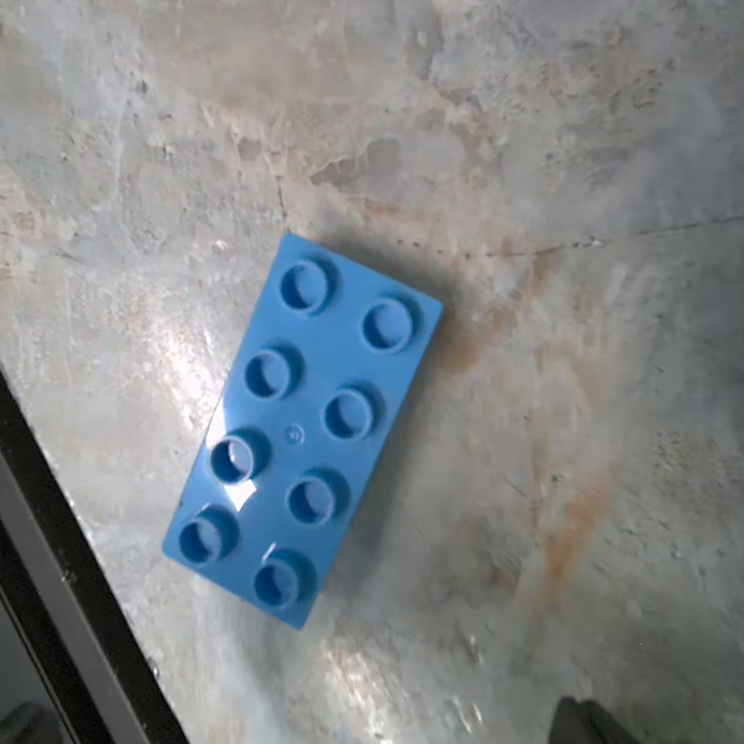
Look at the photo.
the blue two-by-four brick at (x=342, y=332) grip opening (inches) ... 1.2
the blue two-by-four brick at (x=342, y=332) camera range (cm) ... 11.2
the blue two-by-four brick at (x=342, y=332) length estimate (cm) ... 6.3
